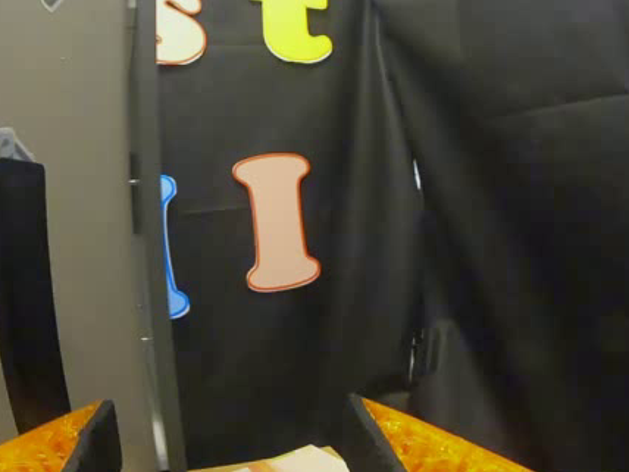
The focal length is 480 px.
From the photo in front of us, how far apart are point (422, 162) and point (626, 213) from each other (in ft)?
1.713

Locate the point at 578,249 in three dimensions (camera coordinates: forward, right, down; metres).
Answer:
(0.674, 0.431, 0.030)

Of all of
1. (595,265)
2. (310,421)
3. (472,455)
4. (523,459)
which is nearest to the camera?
(472,455)

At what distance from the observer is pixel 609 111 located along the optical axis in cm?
57.1

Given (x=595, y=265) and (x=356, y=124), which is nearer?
(x=595, y=265)

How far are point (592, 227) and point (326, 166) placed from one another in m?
0.592

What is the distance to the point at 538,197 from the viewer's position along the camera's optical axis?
0.737 meters

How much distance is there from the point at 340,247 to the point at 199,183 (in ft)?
1.174

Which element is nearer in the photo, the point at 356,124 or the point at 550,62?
the point at 550,62

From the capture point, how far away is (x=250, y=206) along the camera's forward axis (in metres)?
0.945

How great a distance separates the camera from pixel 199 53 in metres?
0.881

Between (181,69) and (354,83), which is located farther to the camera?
(354,83)

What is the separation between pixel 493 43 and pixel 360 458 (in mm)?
847

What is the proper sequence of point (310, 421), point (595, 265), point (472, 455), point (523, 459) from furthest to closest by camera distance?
1. point (310, 421)
2. point (523, 459)
3. point (595, 265)
4. point (472, 455)

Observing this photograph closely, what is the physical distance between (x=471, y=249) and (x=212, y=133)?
591mm

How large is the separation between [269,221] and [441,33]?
22.90 inches

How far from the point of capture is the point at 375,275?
105.5cm

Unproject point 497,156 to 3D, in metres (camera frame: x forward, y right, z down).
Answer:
(0.812, 0.344, -0.158)

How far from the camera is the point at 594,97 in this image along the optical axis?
0.590 meters

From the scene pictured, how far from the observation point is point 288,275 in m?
0.988

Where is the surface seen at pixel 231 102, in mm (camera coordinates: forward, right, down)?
(922, -166, -314)

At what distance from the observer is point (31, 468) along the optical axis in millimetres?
90

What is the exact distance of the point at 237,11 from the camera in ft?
3.075
